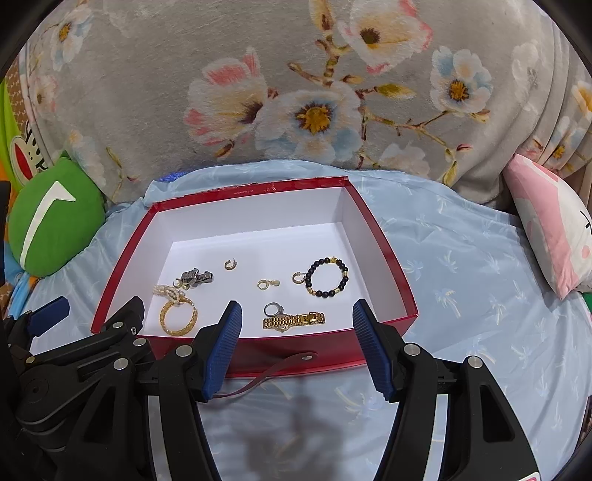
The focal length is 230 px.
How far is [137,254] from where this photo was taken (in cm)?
27.3

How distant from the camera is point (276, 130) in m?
0.405

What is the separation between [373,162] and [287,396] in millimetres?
466

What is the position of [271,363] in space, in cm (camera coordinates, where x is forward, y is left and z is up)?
(19.3, 2.4, -10.6)

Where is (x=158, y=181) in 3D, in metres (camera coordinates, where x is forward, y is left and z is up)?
(0.448, 0.324, 0.156)

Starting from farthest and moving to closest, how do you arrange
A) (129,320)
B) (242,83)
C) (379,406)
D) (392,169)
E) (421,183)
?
(392,169), (421,183), (242,83), (379,406), (129,320)

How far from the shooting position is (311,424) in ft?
0.573

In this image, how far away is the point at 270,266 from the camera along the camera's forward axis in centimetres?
33.1

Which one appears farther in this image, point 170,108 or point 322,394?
point 170,108

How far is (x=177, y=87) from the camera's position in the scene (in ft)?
0.990

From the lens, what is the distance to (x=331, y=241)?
364 mm

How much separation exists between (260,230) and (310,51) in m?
0.327

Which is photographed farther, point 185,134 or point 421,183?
point 421,183

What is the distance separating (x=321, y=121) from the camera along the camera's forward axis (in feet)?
1.269

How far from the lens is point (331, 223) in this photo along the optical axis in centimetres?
39.4

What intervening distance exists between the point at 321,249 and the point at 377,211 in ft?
0.433

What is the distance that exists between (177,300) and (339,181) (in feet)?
0.968

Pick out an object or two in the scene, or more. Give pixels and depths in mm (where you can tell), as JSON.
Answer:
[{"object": "gold bangle", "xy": [178, 319]}, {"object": "silver ring", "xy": [272, 308]}, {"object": "gold watch", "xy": [294, 319], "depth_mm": 264}, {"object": "red strap", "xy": [266, 374], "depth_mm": 180}, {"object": "grey floral blanket", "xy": [296, 92], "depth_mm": 340}, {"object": "pink pillow", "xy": [551, 222]}]
